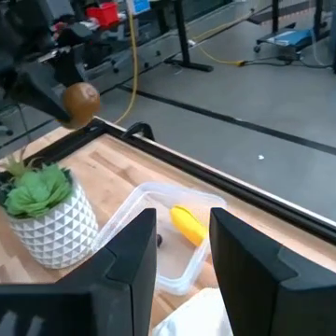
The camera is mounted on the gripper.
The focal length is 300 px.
Q1. Say how far the fruit seen at (79, 101) is from the tupperware seen at (134, 205). Give it in centimetres. Format: JSON
A1. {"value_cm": 21.8}

Q2. Estimate the fruit seen at (79, 101)'s real width, not how big it looks in the image. Give it in centimetres. Format: JSON
A2. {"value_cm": 4.7}

